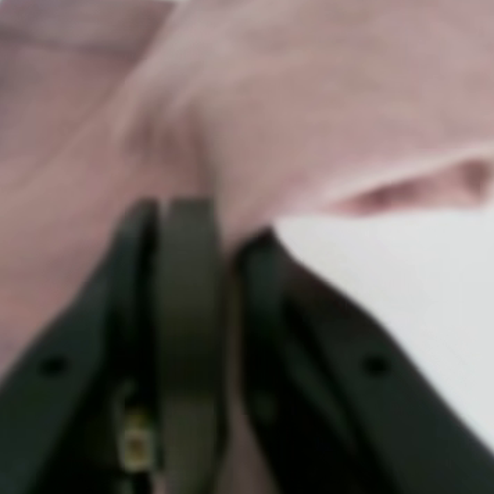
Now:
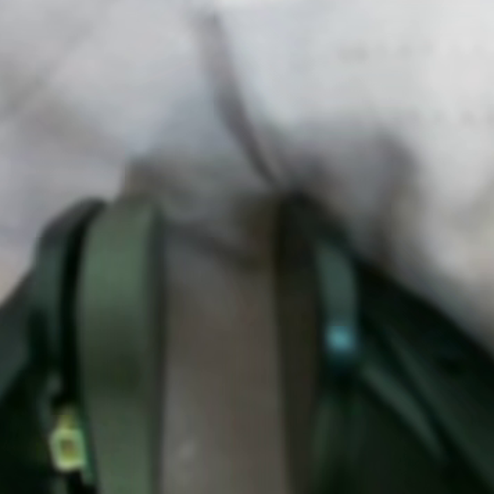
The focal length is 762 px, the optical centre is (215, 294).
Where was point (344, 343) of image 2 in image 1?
moved
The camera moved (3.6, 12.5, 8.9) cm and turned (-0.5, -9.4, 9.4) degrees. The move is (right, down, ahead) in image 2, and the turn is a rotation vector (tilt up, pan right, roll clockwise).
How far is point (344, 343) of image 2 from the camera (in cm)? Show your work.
Same point in image 1: it moved, so can't triangulate
Depth: about 8.3 cm
